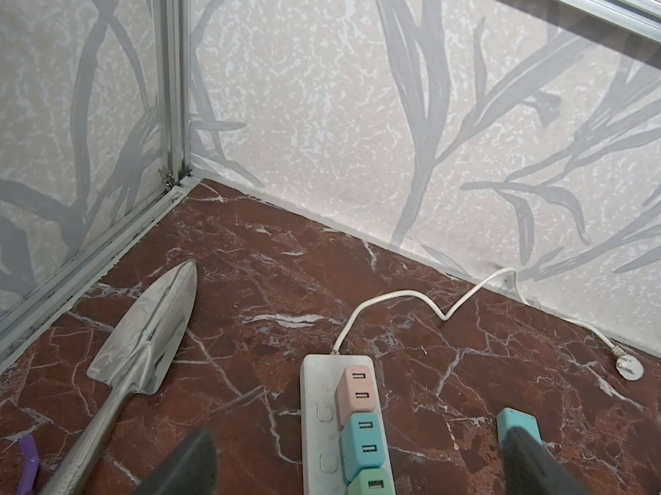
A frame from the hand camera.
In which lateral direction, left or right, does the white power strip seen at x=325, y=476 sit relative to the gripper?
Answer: It's left for the white power strip seen at x=325, y=476.
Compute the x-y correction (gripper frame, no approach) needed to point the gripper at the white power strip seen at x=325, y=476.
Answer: To line the gripper up with the white power strip seen at x=325, y=476 in its own frame, it should move 0.029 meters to the left and 0.236 meters down.
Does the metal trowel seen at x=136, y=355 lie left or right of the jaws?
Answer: Looks like left.
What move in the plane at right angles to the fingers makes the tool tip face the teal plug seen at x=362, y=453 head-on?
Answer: Needs 0.003 meters to the right and 0.200 meters down to point at the teal plug seen at x=362, y=453.
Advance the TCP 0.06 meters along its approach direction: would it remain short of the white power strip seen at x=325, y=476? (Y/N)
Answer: Y
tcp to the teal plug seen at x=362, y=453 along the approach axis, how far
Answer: 0.137 meters forward.
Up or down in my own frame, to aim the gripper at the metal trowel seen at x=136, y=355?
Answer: For pointing at the metal trowel seen at x=136, y=355, the required vertical shift in the gripper frame is down.
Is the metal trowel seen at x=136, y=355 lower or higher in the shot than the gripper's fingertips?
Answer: The metal trowel seen at x=136, y=355 is higher in the shot.
